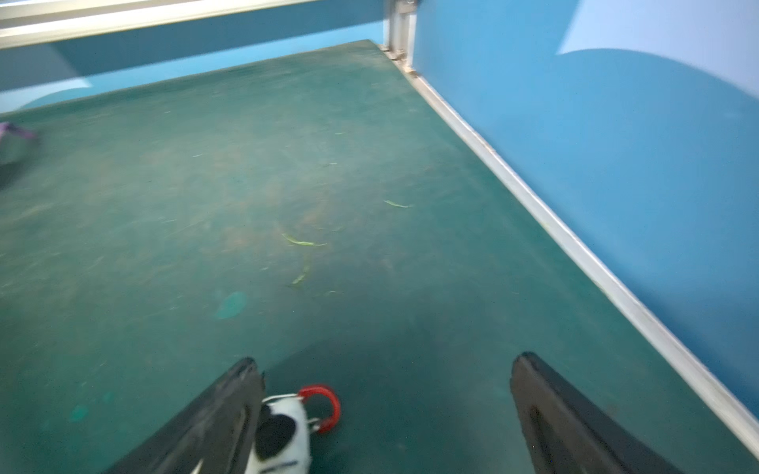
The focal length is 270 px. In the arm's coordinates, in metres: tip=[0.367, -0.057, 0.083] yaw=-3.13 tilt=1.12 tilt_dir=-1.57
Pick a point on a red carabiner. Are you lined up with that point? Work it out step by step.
Red carabiner: pixel (309, 390)
Going straight down, the gripper lands at: (380, 400)
Gap right in the picture ~ -0.040 m
Gap up in the picture ~ 0.003 m
Picture right, in the arm's axes = (cos(yaw), sin(yaw)) = (cos(-3.13), sin(-3.13)) = (-1.000, -0.012)
Picture up, in the arm's axes = (-sin(yaw), cos(yaw)) = (0.012, -1.000)
Move = gap right * picture right + gap up * picture up = -0.040 * (-1.000, -0.012) + 0.003 * (0.012, -1.000) = (0.040, -0.003) m
Target = tip + move = (0.367, -0.057) + (0.040, -0.003) = (0.407, -0.060) m
Distance to move = sqrt(0.040**2 + (-0.003)**2) = 0.040 m
Lined up (within 0.02 m)? 0.040 >= 0.02, so no
